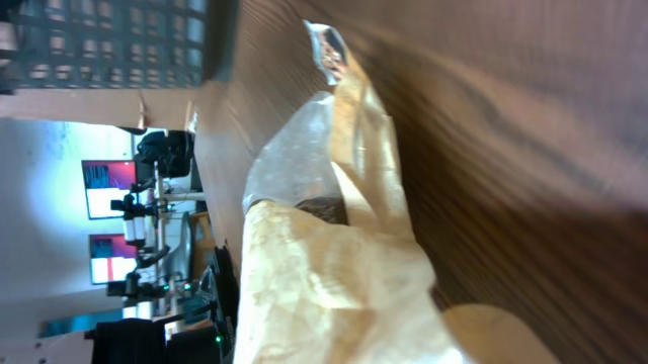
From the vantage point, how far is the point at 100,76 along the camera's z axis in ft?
1.313

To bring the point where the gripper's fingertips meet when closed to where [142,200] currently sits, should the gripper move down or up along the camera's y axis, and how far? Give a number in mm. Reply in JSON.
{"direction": "down", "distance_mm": 110}

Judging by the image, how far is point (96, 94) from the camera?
0.687 m

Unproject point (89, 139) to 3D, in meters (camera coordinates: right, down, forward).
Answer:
(-2.148, -0.383, 3.016)

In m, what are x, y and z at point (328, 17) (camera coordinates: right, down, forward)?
(0.005, -0.108, 0.217)

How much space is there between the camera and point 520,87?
0.108 meters

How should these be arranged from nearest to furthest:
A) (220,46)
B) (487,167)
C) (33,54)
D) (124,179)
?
1. (487,167)
2. (33,54)
3. (220,46)
4. (124,179)

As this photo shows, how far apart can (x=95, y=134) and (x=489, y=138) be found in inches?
144.77

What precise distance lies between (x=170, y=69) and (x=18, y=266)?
3.289 m

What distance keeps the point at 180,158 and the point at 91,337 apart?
2.860 meters

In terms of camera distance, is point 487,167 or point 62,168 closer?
point 487,167

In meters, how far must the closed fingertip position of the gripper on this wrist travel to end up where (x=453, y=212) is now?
0.069

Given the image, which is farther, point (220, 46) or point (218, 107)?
point (218, 107)

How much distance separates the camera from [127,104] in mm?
724

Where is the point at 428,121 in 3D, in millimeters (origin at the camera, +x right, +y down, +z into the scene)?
(47, -25, 143)

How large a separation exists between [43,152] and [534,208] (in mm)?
3706

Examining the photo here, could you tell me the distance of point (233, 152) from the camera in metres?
0.436

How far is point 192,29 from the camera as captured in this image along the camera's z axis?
1.353ft

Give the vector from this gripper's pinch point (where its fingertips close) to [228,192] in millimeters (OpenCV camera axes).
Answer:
(-129, -17, 364)

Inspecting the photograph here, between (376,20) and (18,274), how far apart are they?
11.850ft

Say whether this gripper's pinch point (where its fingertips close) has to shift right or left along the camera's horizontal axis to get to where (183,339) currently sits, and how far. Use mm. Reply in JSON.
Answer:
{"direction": "left", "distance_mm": 160}

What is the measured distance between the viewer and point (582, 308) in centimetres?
9.3

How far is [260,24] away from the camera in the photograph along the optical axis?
13.28 inches

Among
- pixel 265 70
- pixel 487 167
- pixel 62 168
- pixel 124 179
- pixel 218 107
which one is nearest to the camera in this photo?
pixel 487 167

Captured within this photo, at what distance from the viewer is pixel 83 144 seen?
2.985 meters

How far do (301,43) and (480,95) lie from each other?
16.9 centimetres

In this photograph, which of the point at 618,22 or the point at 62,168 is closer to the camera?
the point at 618,22
